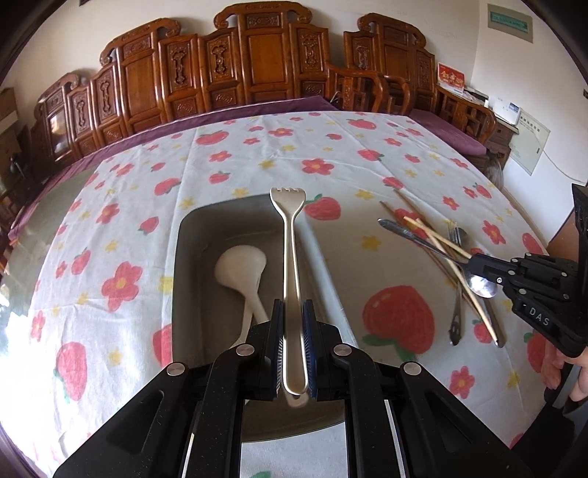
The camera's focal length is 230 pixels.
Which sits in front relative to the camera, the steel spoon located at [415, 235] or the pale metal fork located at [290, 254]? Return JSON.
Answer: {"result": "pale metal fork"}
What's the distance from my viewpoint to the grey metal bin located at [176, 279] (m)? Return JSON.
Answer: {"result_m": 0.166}
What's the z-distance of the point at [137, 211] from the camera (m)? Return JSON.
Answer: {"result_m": 0.301}
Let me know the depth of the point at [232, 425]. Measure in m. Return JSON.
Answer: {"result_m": 0.045}
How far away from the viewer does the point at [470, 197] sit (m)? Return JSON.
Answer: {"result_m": 0.330}
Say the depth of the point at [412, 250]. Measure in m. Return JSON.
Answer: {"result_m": 0.250}
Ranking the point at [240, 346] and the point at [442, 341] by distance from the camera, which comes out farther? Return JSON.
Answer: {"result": "point at [442, 341]"}
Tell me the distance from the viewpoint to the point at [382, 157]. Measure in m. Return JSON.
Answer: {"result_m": 0.394}
